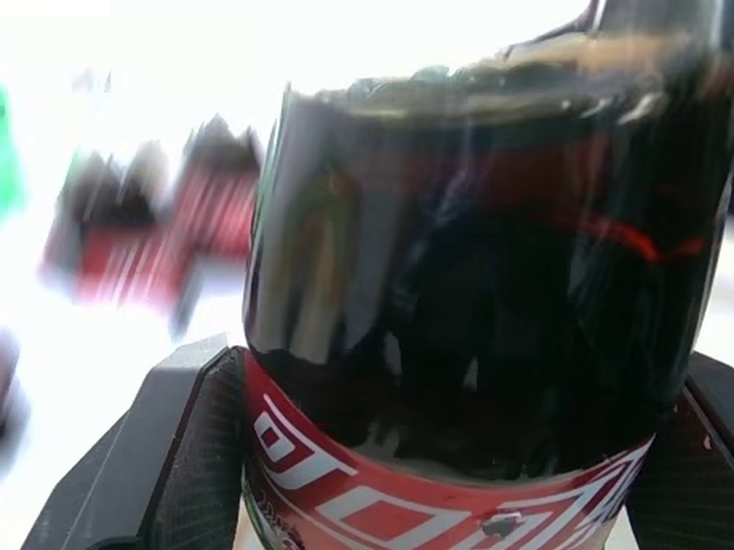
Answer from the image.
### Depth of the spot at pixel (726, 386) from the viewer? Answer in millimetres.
74

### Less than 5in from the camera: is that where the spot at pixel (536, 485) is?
Yes

